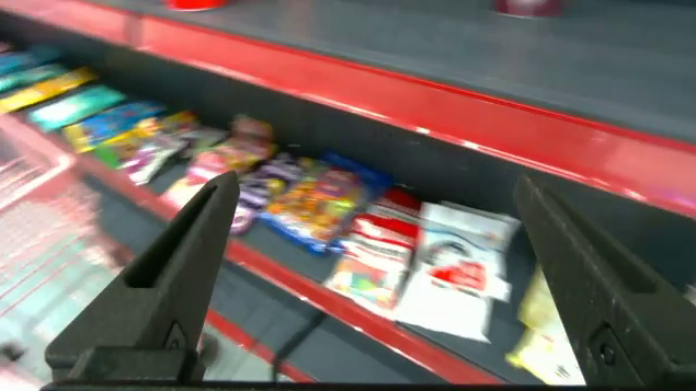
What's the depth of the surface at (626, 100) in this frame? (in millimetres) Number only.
252
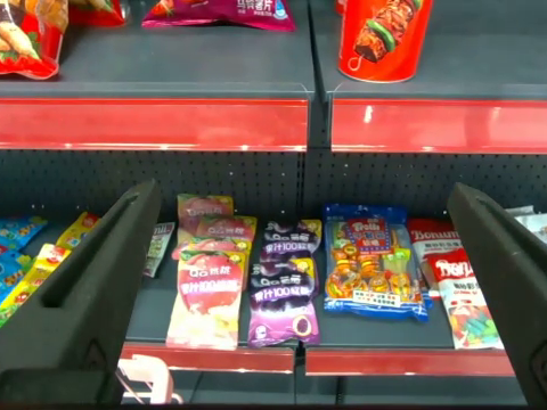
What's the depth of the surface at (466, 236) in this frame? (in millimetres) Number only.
110
